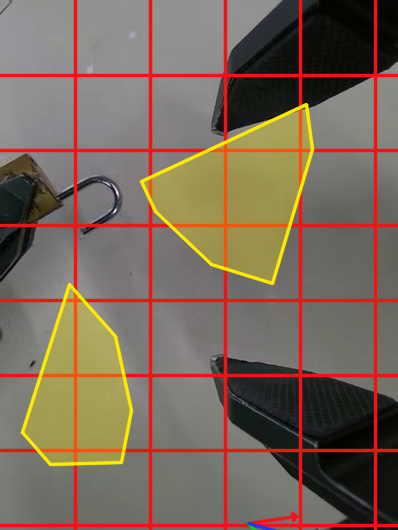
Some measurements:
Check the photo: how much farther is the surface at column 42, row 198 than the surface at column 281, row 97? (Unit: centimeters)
5.1 cm
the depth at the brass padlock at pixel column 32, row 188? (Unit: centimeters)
12.9 cm
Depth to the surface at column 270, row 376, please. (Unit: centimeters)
8.2 cm
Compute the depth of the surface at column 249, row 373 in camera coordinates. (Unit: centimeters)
8.5 cm
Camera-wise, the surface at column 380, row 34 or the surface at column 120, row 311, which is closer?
The surface at column 380, row 34
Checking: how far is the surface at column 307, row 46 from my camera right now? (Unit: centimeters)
6.4 cm
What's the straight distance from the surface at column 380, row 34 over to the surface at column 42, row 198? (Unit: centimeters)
12.3 cm
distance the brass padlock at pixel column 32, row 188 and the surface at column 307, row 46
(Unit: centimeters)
11.0 cm
